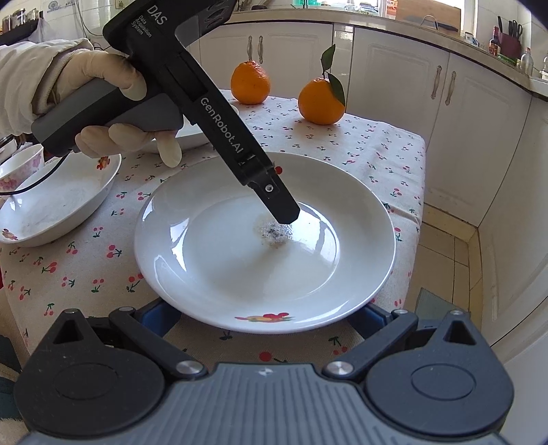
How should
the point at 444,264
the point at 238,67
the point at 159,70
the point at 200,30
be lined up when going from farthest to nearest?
the point at 444,264 > the point at 238,67 > the point at 200,30 > the point at 159,70

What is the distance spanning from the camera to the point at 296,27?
80.4 centimetres

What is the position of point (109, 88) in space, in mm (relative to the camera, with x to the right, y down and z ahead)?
(-102, -97, 125)

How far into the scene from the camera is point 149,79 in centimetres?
12.7

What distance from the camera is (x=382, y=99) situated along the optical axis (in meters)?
0.833

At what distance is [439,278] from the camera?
809mm

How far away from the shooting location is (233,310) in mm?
131

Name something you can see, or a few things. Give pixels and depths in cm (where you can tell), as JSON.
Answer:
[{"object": "bowl", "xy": [51, 212], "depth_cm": 21.4}, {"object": "cabinets", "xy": [480, 119]}, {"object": "plate", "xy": [212, 274], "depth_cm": 15.0}]

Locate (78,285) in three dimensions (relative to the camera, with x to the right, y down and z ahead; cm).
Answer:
(-14.4, 3.9, 15.6)

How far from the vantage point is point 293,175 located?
0.678 feet

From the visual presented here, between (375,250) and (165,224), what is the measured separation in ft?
0.446

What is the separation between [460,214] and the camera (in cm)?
89.9

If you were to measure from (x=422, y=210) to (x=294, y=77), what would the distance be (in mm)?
996

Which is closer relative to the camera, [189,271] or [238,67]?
[189,271]

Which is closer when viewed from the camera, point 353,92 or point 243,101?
point 243,101

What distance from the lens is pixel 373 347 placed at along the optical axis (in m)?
0.064

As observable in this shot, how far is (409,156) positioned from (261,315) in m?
0.338

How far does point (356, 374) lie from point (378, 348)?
13mm
